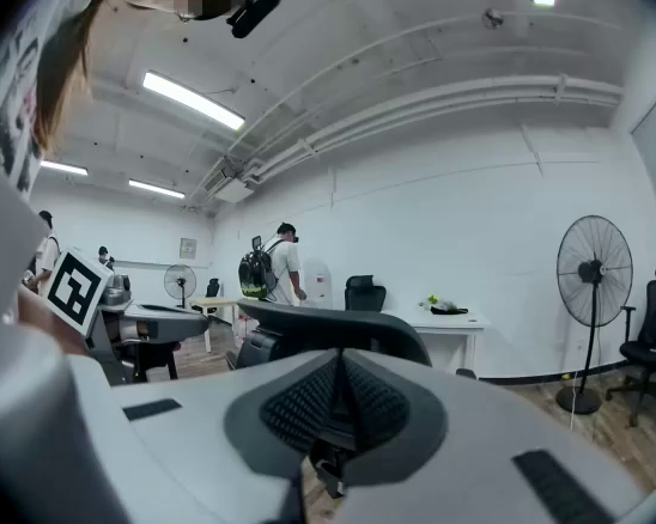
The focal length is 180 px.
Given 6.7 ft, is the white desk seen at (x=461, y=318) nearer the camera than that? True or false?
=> True
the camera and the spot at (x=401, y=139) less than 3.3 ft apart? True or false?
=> False
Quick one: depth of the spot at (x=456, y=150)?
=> 5 ft
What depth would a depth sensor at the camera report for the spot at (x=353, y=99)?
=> 7 ft
